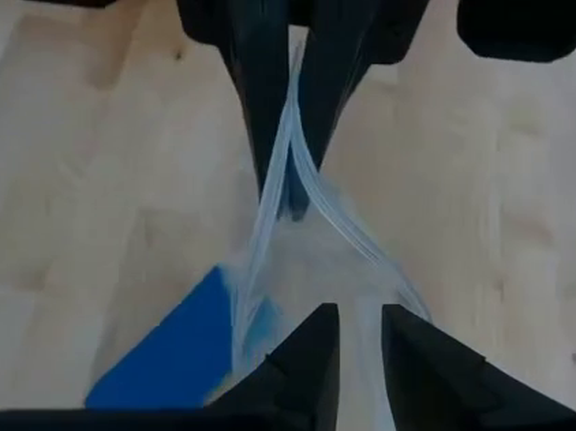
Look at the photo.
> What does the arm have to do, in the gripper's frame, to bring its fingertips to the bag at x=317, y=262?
Measured from the fingertips in the gripper's frame, the bag at x=317, y=262 lies 1.1 cm to the left, 6.0 cm down and 18.0 cm forward.
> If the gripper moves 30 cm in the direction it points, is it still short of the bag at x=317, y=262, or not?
No
